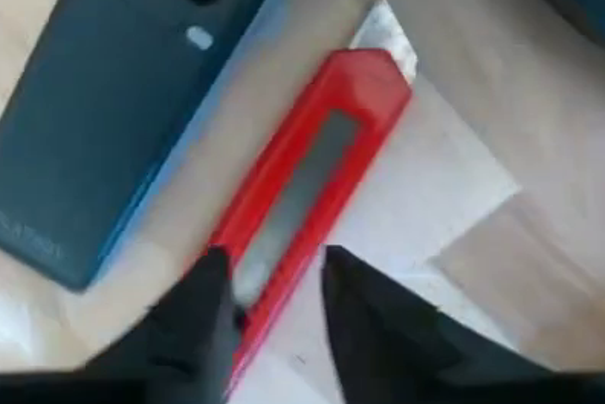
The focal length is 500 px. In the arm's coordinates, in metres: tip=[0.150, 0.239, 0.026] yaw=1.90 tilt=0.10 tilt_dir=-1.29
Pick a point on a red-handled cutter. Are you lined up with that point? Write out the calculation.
Red-handled cutter: pixel (307, 172)
Where the gripper would land: (294, 222)
Gap right in the picture ≈ 0.004 m
Gap up in the picture ≈ 0.014 m
Picture right, in the arm's axes = (cos(yaw), sin(yaw)) = (cos(1.90), sin(1.90)) = (-0.323, 0.946)
Picture up, in the arm's axes = (-sin(yaw), cos(yaw)) = (-0.946, -0.323)
Move = gap right · picture right + gap up · picture up = 0.004 · (-0.323, 0.946) + 0.014 · (-0.946, -0.323) = (-0.015, -0.001) m
Goal = tip + move = (0.150, 0.239) + (-0.015, -0.001) = (0.135, 0.238) m
Distance to move = √((-0.015)² + (-0.001)²) = 0.015 m
Lined up (within 0.02 m)? 0.015 < 0.02, so yes
